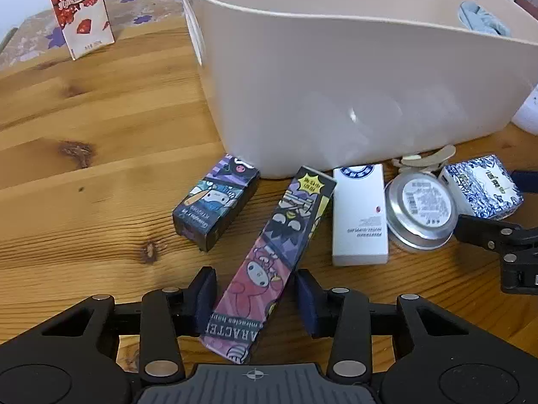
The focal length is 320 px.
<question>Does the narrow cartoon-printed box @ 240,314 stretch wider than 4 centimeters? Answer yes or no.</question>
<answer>no</answer>
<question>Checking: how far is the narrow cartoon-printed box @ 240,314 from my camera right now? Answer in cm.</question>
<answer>around 12.9 centimeters</answer>
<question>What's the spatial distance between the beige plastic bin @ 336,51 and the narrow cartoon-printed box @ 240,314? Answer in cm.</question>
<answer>around 11.4 centimeters</answer>
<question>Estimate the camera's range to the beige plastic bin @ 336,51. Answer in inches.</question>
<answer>around 4.4 inches</answer>
